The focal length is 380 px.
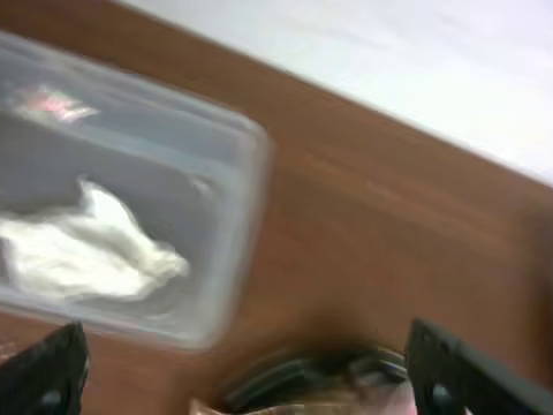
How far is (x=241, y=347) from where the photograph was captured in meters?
0.340

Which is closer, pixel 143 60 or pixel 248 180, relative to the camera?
pixel 248 180

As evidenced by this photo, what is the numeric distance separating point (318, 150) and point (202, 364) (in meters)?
0.275

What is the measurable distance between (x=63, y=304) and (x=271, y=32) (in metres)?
0.379

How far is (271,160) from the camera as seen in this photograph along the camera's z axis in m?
0.435

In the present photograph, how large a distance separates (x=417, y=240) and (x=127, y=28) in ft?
1.439

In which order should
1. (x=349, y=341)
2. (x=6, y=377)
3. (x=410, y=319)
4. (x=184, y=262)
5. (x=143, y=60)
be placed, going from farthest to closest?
1. (x=143, y=60)
2. (x=410, y=319)
3. (x=349, y=341)
4. (x=184, y=262)
5. (x=6, y=377)

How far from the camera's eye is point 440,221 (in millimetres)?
472

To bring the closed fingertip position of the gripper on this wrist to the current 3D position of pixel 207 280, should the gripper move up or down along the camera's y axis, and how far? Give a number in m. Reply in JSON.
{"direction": "down", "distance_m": 0.035}

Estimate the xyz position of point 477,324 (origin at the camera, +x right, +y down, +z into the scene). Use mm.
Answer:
(221, 130, 427)

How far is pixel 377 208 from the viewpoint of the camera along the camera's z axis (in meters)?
0.452

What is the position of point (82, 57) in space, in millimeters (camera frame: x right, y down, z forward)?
(-226, -175, 417)

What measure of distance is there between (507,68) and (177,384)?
1.536 feet

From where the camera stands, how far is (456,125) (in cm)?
51.0

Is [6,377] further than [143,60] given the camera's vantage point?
No

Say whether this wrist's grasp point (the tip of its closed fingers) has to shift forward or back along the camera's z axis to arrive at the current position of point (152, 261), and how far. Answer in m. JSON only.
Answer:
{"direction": "forward", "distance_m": 0.235}

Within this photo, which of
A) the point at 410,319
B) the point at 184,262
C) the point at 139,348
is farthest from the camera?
the point at 410,319

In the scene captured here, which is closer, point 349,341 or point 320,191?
point 349,341

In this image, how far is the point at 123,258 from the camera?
312 millimetres

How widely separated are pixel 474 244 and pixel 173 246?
1.184 ft

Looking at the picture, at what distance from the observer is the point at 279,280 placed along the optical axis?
377 mm

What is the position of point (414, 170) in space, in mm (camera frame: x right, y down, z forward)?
(176, -48, 494)

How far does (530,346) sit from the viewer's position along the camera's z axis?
1.431 ft

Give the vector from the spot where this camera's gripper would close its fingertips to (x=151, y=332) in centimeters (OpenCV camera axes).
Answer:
(-10.1, 7.5, 22.3)

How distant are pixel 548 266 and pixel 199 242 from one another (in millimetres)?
443

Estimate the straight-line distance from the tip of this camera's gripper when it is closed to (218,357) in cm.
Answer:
25.9

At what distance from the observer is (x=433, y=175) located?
0.501 m
